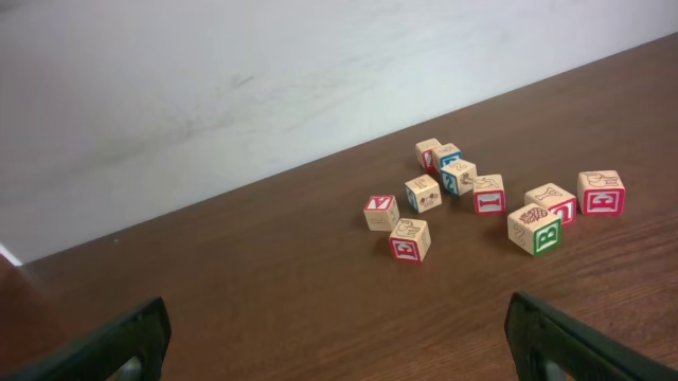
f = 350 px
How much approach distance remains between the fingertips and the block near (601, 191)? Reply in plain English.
Roughly 21.1 centimeters.
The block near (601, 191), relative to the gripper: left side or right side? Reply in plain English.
Right, as far as I can tell.
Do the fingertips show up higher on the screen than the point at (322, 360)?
Yes.
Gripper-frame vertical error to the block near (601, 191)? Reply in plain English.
Shift 6.5 centimeters down.
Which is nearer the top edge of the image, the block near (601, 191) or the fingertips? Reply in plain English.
The block near (601, 191) is nearer the top of the image than the fingertips.
